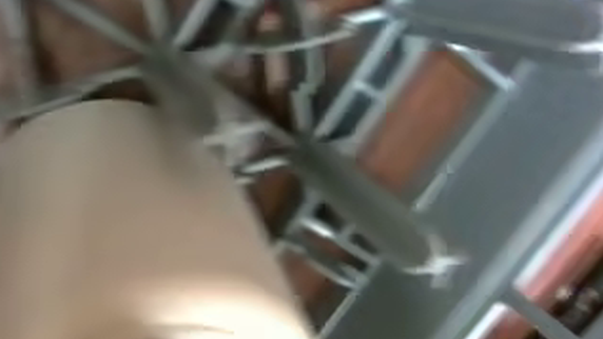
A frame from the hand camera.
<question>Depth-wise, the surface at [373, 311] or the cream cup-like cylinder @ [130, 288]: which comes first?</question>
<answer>The cream cup-like cylinder @ [130, 288]</answer>
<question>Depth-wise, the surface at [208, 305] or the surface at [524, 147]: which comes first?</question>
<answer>The surface at [208, 305]</answer>
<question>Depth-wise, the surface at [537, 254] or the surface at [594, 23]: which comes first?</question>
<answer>The surface at [594, 23]</answer>
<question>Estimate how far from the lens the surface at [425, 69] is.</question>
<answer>218 mm</answer>
